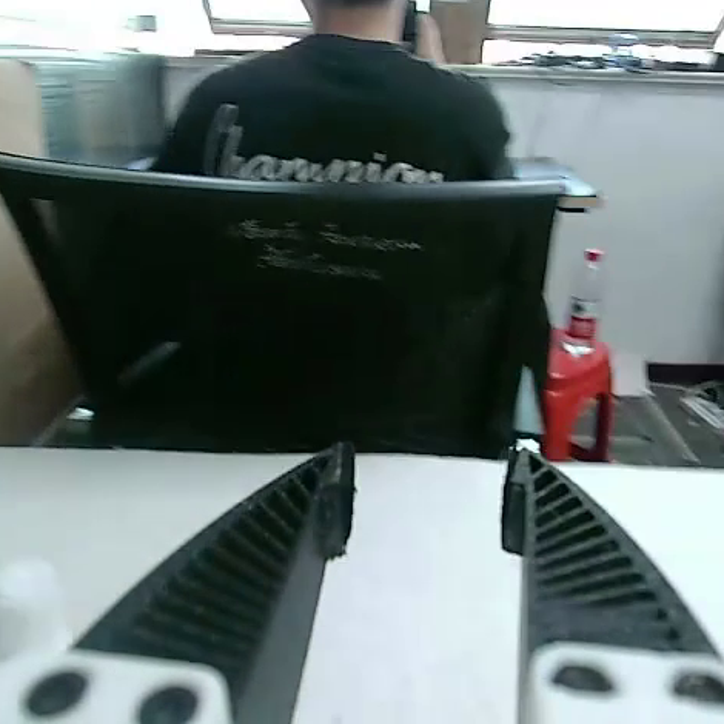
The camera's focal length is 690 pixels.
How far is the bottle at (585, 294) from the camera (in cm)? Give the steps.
Actual span ≈ 21.4 cm
Edge pixels: (576, 356), (593, 250)
Apparent span = √((593 - 576)² + (356 - 250)²) = 107 px
Distance from the camera = focal length × actual span / apparent span = 690 × 21.4 / 107 = 138.0 cm
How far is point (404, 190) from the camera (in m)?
0.500
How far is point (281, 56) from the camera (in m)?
0.772
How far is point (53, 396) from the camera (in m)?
1.316
